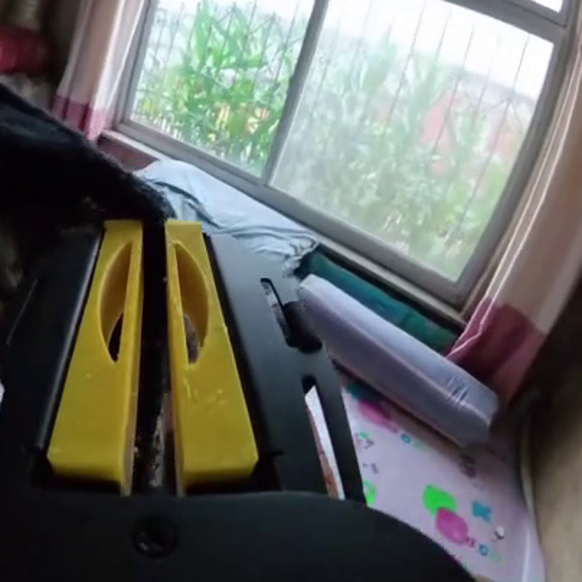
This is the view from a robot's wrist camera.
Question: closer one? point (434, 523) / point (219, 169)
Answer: Point (434, 523)

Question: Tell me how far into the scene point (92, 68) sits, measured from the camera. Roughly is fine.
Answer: Around 2.1m

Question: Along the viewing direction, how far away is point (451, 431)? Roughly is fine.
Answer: Around 1.7m

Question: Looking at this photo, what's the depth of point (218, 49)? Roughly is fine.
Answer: Around 2.3m

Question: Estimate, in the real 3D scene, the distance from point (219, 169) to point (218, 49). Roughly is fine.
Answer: Around 0.8m

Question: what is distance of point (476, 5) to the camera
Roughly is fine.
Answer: Around 1.7m

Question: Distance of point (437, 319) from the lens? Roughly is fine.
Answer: Around 2.1m

